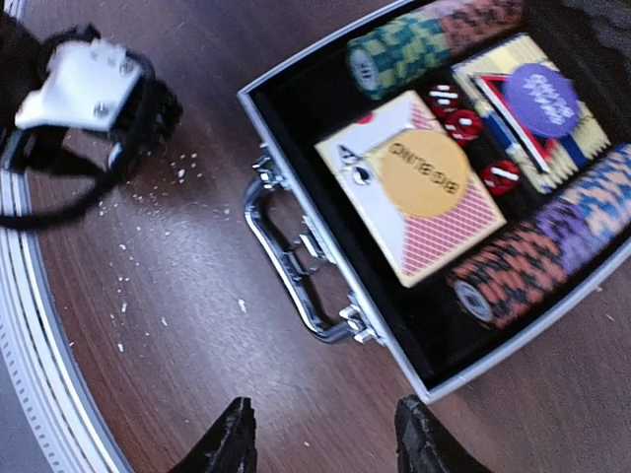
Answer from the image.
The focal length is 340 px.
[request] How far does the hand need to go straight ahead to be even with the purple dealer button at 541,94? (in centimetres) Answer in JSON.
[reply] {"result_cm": 10.2}
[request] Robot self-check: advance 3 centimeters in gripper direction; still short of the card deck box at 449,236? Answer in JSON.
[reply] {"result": true}
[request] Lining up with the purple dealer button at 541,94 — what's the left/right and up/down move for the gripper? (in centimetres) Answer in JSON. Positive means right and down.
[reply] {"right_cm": 12.0, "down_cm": -9.9}
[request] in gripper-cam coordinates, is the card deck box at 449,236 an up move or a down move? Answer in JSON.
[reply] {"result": "up"}
